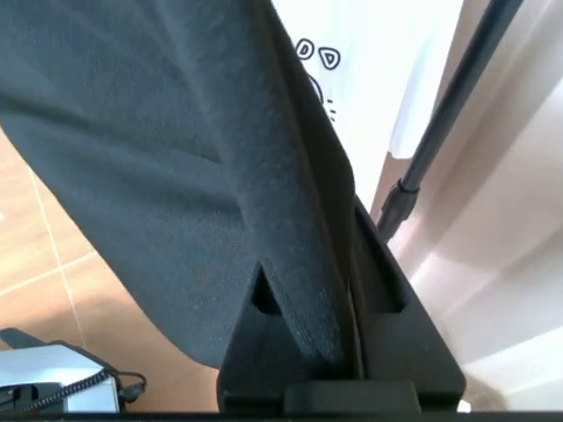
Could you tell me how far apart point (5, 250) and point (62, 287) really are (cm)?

About 23.2 cm

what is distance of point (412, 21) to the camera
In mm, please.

About 477 mm

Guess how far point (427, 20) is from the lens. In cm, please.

About 47.3 cm

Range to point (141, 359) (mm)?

About 1032 mm

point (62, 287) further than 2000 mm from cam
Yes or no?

No

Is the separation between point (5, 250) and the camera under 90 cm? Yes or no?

No

